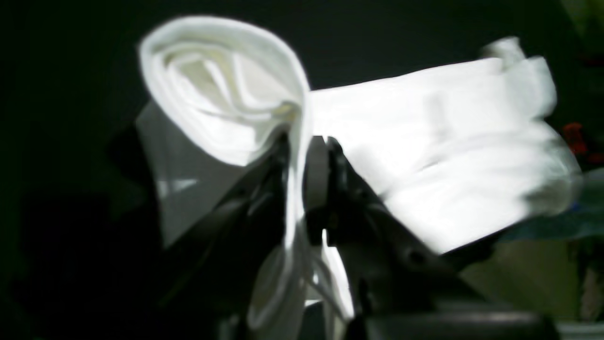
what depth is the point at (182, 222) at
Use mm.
184 millimeters
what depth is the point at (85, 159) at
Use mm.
180 millimeters
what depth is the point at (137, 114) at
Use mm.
198 millimeters
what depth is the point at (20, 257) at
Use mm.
155 millimeters
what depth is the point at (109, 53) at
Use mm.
203 millimeters
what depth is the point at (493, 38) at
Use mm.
387 millimeters
